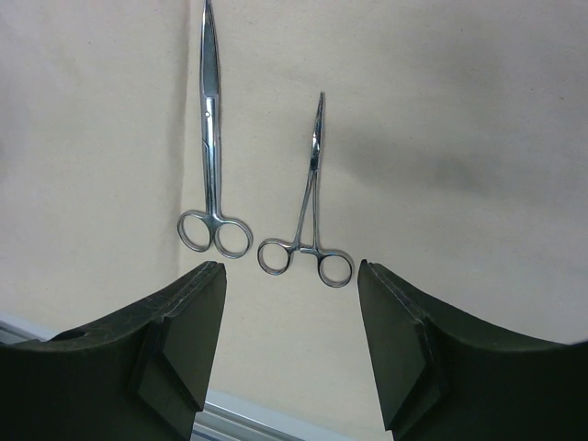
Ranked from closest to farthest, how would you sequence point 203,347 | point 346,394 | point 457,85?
1. point 203,347
2. point 457,85
3. point 346,394

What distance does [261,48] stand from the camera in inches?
7.31

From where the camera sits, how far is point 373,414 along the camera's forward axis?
0.299m

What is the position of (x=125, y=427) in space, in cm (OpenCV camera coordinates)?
(-3.2, 4.0, 6.9)

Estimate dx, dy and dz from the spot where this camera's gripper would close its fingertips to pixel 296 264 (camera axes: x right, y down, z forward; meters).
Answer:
(0.006, 0.012, 0.095)

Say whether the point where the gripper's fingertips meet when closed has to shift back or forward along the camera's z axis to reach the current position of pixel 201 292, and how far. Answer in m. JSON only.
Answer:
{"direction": "back", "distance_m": 0.033}

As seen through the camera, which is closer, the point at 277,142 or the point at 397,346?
the point at 397,346

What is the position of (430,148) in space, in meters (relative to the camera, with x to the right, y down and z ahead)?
(0.072, -0.037, 0.189)

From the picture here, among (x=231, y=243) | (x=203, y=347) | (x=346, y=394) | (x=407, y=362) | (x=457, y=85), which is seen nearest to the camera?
(x=407, y=362)

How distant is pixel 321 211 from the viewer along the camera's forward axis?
0.726ft

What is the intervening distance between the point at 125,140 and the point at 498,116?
215 millimetres

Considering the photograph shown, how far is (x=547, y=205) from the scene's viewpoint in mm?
187

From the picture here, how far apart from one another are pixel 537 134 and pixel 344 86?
0.096 meters

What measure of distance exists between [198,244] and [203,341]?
145 mm

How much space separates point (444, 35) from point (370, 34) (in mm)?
33

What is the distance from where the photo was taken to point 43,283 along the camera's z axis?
32.3 centimetres

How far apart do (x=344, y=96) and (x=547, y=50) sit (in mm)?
90

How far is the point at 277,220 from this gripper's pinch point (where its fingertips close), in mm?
85

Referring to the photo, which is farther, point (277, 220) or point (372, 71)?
point (277, 220)

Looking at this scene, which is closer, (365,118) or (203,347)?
(203,347)

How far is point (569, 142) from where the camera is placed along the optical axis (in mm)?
172

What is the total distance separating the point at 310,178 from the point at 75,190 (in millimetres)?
176

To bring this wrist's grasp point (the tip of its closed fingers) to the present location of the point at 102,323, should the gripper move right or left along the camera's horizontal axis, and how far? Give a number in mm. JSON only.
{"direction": "left", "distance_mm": 40}

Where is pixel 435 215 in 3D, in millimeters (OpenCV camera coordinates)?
(81, -2, 205)

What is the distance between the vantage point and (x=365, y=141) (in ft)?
0.640

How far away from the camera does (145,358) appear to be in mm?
74

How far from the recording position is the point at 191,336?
10.6 centimetres
